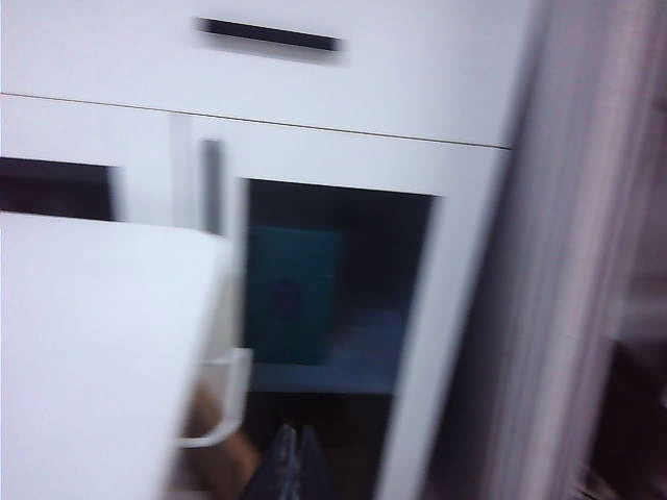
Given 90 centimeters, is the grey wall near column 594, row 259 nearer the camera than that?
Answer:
Yes.
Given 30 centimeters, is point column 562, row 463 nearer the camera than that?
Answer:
No.
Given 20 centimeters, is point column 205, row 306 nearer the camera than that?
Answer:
No.
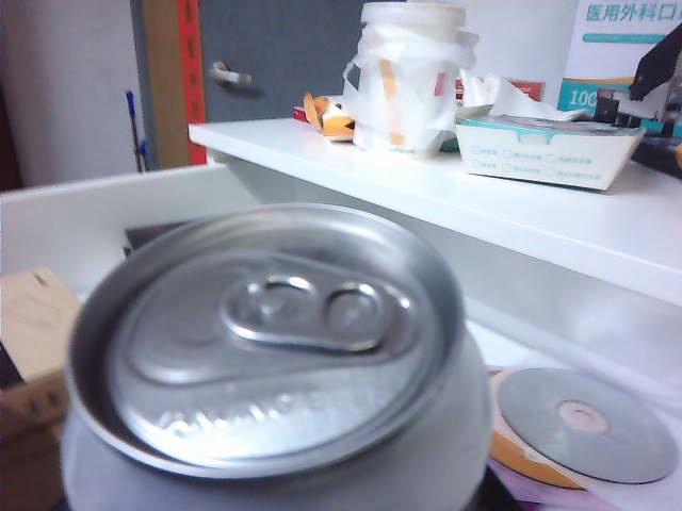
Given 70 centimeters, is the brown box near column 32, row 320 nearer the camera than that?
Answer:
Yes.
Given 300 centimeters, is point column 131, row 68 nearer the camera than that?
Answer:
Yes.
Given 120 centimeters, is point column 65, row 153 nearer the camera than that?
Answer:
No.
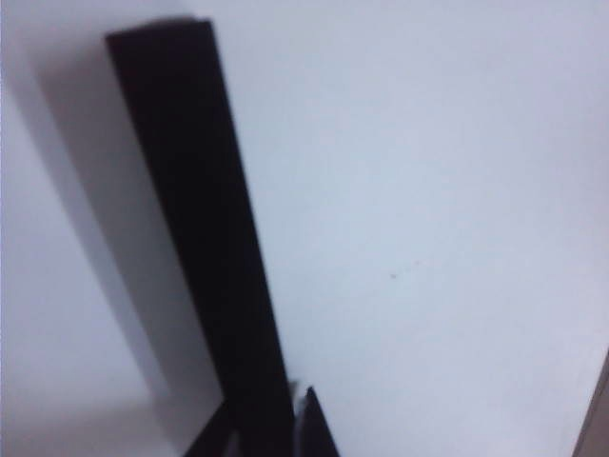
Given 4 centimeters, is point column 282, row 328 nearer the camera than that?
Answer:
No.
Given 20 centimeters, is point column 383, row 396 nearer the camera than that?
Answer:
Yes.
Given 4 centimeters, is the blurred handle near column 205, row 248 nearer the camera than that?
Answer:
No.
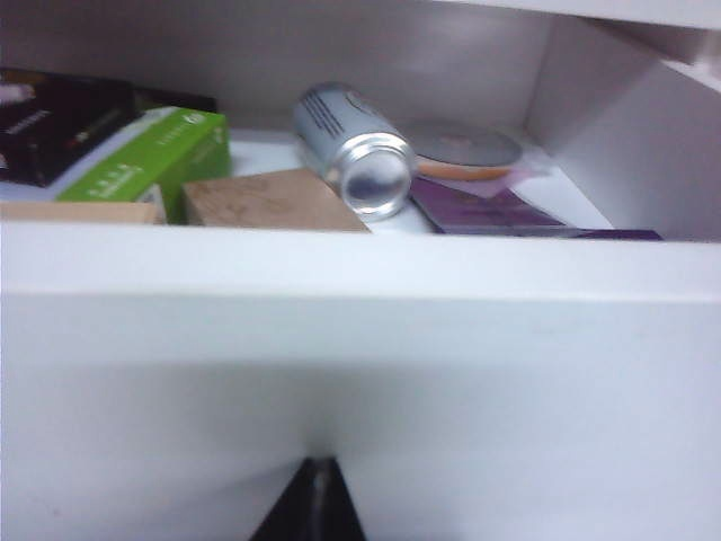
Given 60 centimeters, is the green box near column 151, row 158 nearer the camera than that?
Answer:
Yes.
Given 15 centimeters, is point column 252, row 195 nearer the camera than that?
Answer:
No.
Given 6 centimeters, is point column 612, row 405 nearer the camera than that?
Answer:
No.
